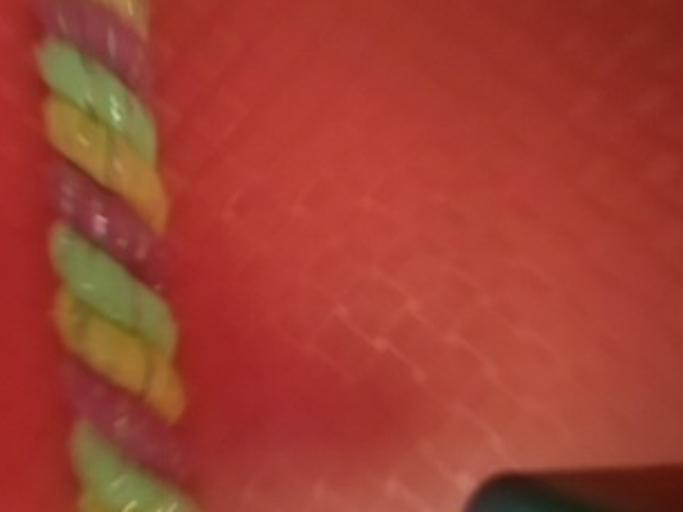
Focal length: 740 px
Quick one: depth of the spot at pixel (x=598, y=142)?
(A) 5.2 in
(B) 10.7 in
(A) 5.2 in
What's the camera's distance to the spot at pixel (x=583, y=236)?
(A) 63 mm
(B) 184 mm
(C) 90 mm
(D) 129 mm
(D) 129 mm
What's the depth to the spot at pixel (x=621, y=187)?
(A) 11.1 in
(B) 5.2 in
(B) 5.2 in
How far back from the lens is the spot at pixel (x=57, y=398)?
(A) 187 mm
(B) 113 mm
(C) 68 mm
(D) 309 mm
(B) 113 mm
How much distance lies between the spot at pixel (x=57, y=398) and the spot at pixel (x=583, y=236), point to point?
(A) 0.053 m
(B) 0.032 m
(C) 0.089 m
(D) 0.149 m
(C) 0.089 m
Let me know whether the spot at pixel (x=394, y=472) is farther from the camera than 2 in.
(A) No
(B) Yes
(B) Yes
